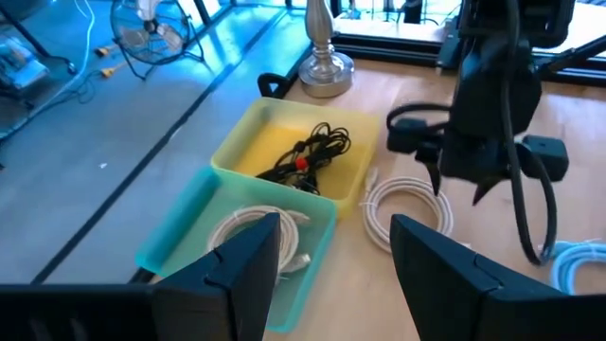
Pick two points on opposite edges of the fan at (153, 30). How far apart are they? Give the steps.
Actual size ≈ 64.0 cm
Edge pixels: (115, 43), (189, 20)
Size in the image = √((189 − 115)² + (43 − 20)²) = 77 px
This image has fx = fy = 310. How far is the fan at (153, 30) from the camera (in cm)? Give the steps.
Distance from the camera = focal length × actual size ÷ size in the image = 310 × 64.0 ÷ 77 = 257.7 cm
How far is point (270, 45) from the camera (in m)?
2.582
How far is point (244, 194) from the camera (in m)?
0.547
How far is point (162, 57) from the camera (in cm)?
258.4
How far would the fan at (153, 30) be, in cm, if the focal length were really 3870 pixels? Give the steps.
Distance from the camera = focal length × actual size ÷ size in the image = 3870 × 64.0 ÷ 77 = 3216.6 cm
